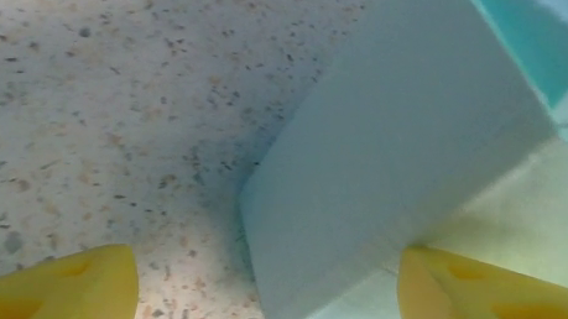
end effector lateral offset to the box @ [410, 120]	Right by 2.6 cm.
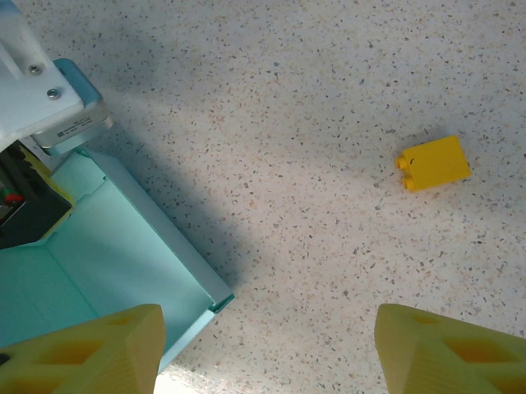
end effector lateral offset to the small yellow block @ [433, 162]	Right by 11.8 cm.
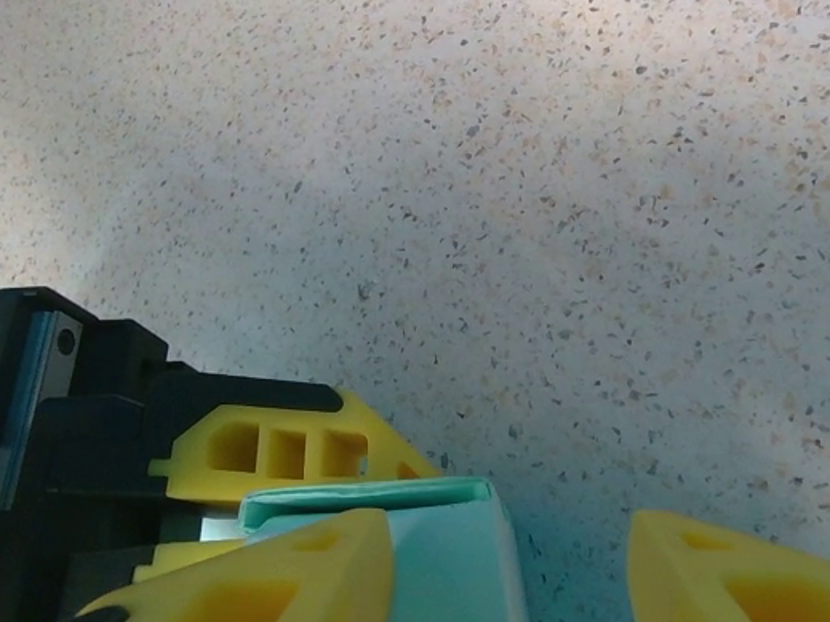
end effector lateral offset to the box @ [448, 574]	Left by 0.9 cm.
